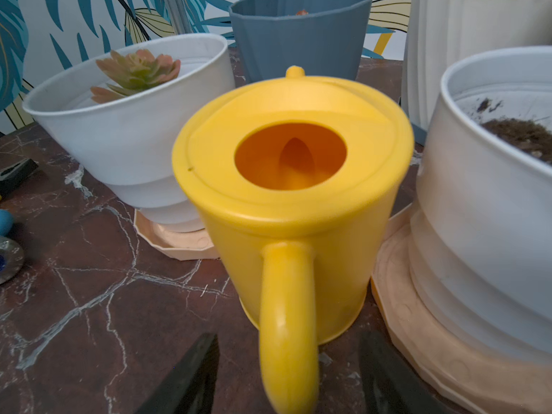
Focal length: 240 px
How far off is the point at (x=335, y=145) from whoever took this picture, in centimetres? 9.6 cm
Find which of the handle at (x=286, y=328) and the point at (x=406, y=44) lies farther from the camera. the point at (x=406, y=44)
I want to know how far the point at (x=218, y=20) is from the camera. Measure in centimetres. 61.2 cm
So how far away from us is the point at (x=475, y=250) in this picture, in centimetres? 9.0 cm
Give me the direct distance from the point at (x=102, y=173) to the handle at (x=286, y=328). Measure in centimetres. 16.9 cm
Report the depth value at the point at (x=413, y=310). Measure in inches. 5.8 in
